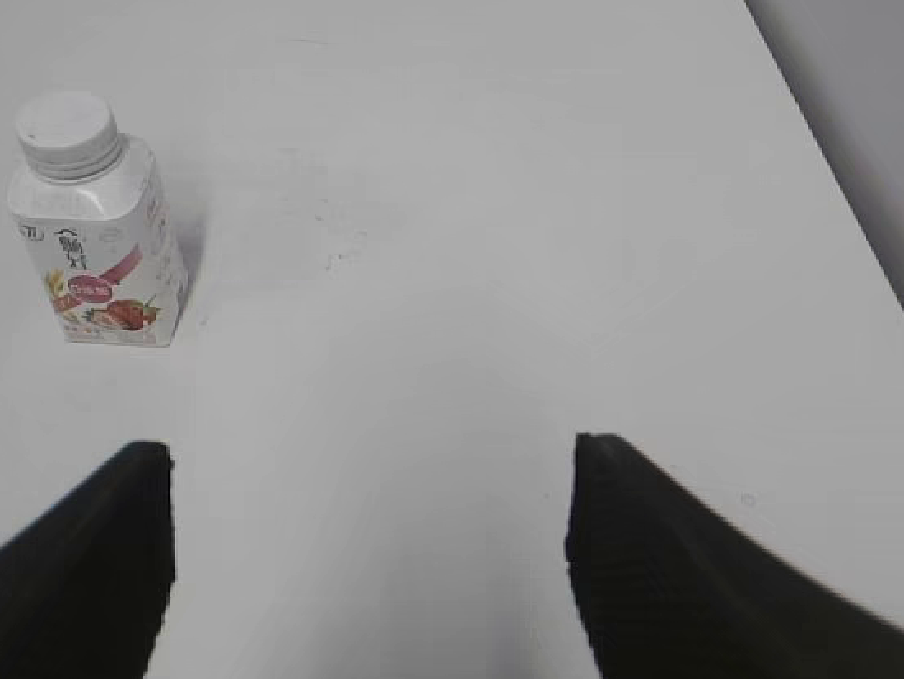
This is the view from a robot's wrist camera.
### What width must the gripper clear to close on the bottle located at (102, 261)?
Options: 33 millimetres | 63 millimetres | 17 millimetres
63 millimetres

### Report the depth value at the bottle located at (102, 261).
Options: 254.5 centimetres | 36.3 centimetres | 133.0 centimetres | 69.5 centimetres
36.3 centimetres

